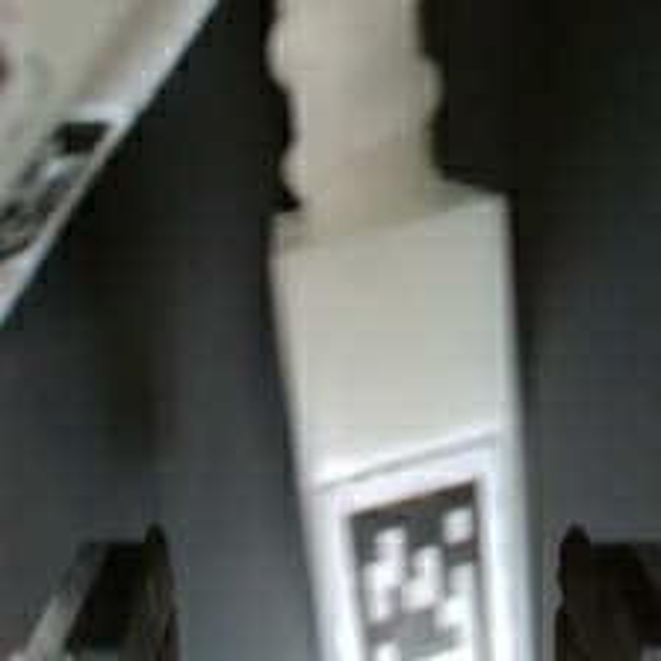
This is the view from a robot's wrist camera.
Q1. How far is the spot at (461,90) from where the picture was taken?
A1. It's about 8.9 centimetres away.

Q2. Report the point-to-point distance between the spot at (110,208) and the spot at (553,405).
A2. It comes to 9.1 centimetres.

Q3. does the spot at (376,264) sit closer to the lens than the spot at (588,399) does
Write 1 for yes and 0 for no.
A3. 1

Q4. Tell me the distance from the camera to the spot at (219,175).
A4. Estimated at 8.7 centimetres.

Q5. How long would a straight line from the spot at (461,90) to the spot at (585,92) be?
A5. That's roughly 2.5 centimetres.

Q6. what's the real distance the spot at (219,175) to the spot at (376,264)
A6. ~3.8 centimetres

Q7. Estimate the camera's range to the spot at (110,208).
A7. It's roughly 8.5 centimetres from the lens.

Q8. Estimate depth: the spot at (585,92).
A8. It's roughly 9.2 centimetres from the lens.

